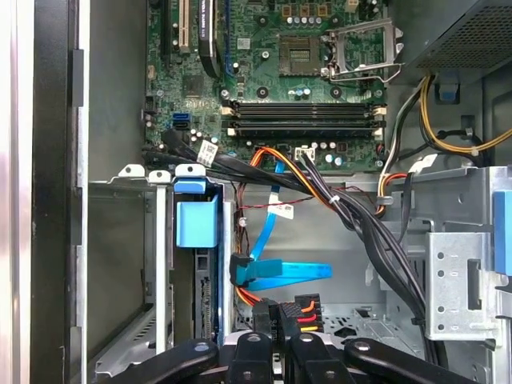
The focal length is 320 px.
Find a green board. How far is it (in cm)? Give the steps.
Location: (180, 87)
Opposite edges: (147, 83), (383, 87)
Apparent span = sqrt((383 - 147)^2 + (87 - 83)^2) = 236 px
True span ≈ 24.1 cm
Depth = focal length * true span / apparent span = 320 * 24.1 / 236 = 32.7 cm
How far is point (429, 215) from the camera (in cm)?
23.9
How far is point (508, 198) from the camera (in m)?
0.166
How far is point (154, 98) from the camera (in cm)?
31.6
